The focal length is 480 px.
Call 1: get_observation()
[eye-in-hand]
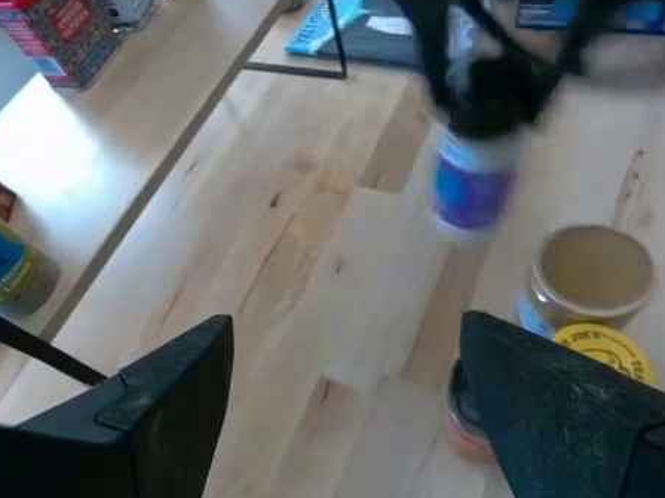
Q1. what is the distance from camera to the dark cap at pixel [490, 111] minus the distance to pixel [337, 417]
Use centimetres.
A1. -12.7

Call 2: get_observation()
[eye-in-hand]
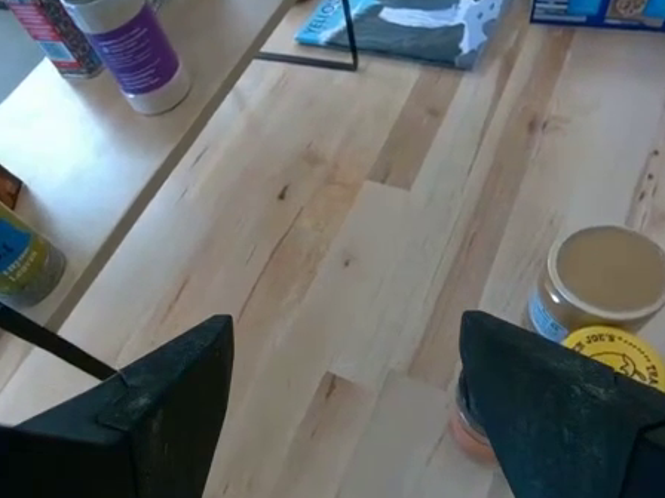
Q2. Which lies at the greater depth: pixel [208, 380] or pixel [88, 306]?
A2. pixel [88, 306]

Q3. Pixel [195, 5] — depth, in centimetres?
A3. 40.0

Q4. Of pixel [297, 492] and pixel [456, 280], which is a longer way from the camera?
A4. pixel [456, 280]

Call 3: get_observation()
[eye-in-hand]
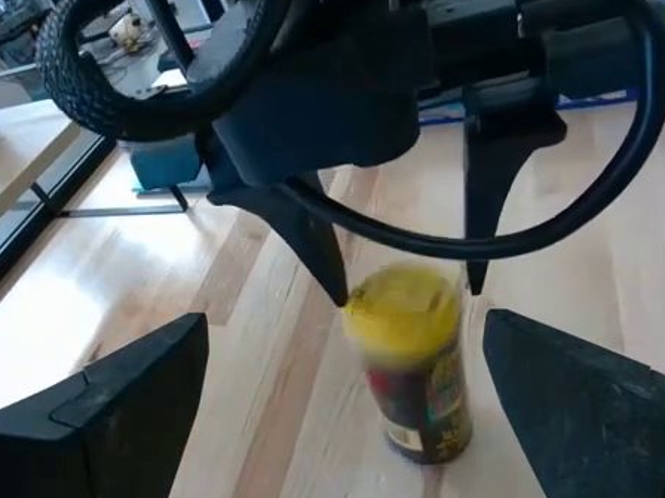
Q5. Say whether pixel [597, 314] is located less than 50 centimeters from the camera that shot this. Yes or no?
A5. yes

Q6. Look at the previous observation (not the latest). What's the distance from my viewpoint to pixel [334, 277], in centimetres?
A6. 41.1

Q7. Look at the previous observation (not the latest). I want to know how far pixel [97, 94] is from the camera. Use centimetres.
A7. 36.2

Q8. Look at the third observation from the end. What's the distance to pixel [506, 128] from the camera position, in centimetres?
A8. 23.5

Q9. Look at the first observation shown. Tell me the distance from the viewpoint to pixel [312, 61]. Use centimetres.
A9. 57.6

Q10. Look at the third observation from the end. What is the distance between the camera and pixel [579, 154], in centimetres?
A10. 43.8

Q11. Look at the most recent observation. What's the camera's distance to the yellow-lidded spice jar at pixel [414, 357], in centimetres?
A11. 19.3

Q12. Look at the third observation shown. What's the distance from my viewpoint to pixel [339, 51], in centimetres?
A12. 10.1

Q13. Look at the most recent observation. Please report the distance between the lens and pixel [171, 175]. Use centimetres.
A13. 17.8

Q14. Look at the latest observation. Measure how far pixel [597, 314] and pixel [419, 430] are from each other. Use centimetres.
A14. 14.4

